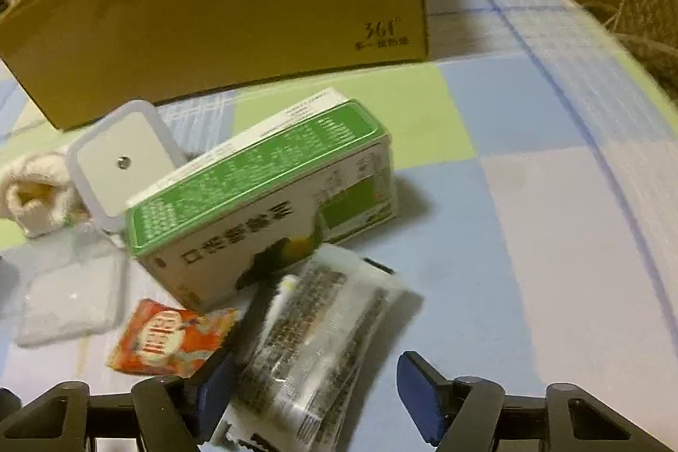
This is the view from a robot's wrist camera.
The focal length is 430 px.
To put the red packet at the cardboard box at column 306, row 177, which way in the frame must it move? Answer with up or down.

up

Move the red packet, not the camera: which way, horizontally, gets it centred in the image?

right

Measured against the cardboard box at column 306, row 177, does the red packet sit left or right in the frame?

left

